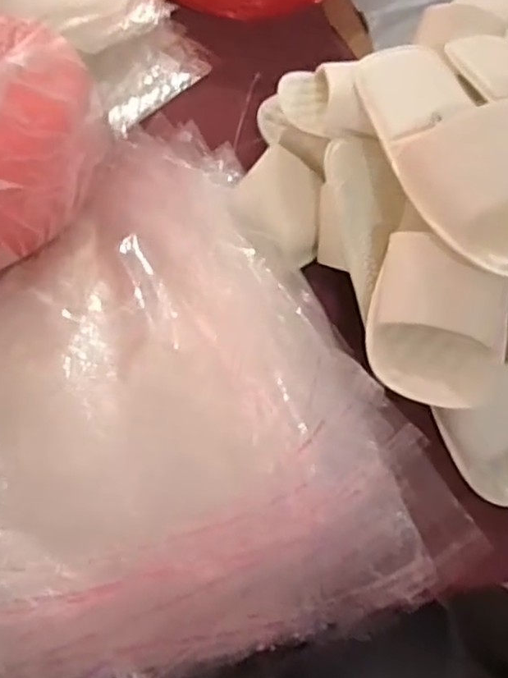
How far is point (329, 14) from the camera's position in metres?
0.815

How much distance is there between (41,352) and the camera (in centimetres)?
57.2

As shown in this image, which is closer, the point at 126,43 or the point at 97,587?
the point at 97,587

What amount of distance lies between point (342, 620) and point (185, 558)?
13.0 centimetres

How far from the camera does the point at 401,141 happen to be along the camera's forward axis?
559 millimetres

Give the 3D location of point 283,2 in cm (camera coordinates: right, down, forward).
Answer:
(4.0, -45.2, 83.8)

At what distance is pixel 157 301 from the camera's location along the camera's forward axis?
575mm

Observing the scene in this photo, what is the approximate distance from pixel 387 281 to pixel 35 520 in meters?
0.340

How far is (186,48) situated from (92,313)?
39.2cm

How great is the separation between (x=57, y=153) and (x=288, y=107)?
0.234 meters

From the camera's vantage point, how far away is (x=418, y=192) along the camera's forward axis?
53.1 cm

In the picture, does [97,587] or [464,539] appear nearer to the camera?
[97,587]

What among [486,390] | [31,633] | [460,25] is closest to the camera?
[31,633]

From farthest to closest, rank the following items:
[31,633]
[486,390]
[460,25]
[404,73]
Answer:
[460,25] → [404,73] → [486,390] → [31,633]

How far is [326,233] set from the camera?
62.3 centimetres

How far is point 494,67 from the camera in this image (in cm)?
61.7

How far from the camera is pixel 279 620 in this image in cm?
49.2

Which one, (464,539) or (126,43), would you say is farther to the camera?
(126,43)

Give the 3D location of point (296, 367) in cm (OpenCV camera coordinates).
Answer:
(3.3, 2.1, 52.1)

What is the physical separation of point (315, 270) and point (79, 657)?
377mm

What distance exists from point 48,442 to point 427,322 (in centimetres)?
32.2

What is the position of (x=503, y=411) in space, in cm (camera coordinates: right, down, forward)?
(20.0, 5.6, 54.8)

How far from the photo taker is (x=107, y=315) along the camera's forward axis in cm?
58.5
